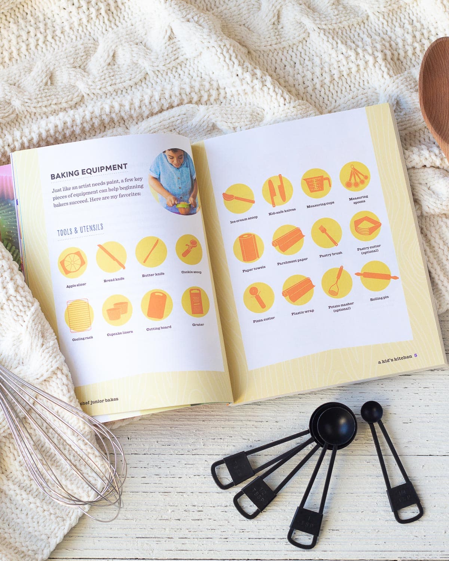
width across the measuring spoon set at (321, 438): 154 mm.
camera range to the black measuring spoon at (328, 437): 660 mm.
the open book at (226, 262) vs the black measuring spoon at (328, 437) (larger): The open book.
